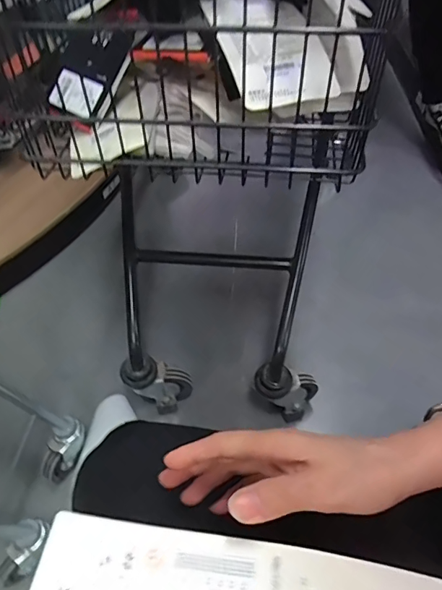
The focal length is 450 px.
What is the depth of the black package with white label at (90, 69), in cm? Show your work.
Edge pixels: (114, 30), (84, 120)
Real size ≈ 10.6 cm
Size in the image = sqrt((114 - 84)^2 + (120 - 30)^2) = 95 px
Depth = focal length * real size / size in the image = 450 * 10.6 / 95 = 50.2 cm
